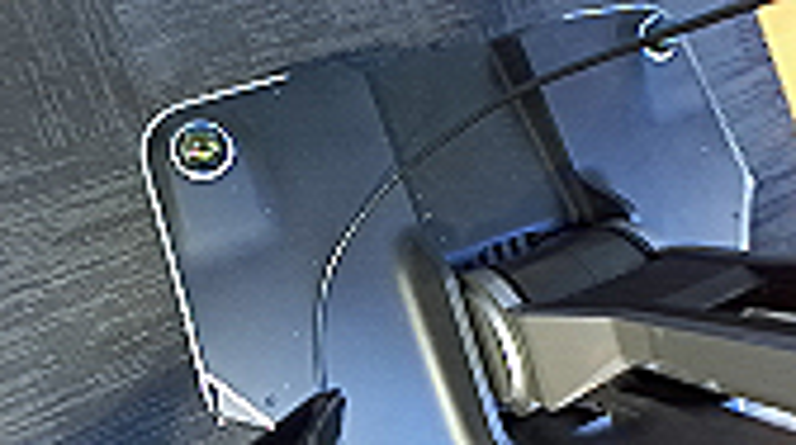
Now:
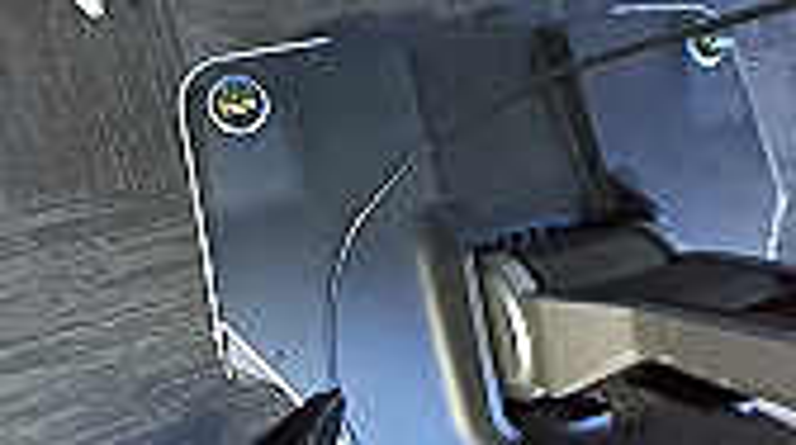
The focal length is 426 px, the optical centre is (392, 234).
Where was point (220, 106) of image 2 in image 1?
[183, 154]
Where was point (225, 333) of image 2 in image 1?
[212, 387]
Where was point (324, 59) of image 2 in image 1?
[286, 95]
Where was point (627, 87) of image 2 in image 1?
[587, 90]
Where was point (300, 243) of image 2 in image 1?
[280, 282]
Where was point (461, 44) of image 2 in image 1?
[421, 65]
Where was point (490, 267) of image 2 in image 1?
[473, 285]
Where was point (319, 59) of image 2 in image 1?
[281, 95]
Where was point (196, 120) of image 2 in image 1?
[160, 170]
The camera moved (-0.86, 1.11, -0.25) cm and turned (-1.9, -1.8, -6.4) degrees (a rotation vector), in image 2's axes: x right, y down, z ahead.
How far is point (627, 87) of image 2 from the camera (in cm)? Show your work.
In image 1: (587, 90)
Lens distortion: small
Corrected for the turn = (587, 90) rotated by (1.9, 1.8, 6.4) degrees = (622, 96)
Disparity in y = 96 − 87 = 9 px, too small to triangulate
Depth by eye ≈ 48.3 cm
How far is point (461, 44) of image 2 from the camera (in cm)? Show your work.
In image 1: (421, 65)
Lens distortion: small
Corrected for the turn = (421, 65) rotated by (1.9, 1.8, 6.4) degrees = (455, 53)
Disparity in y = 53 − 44 = 9 px, too small to triangulate
Depth by eye ≈ 50.0 cm
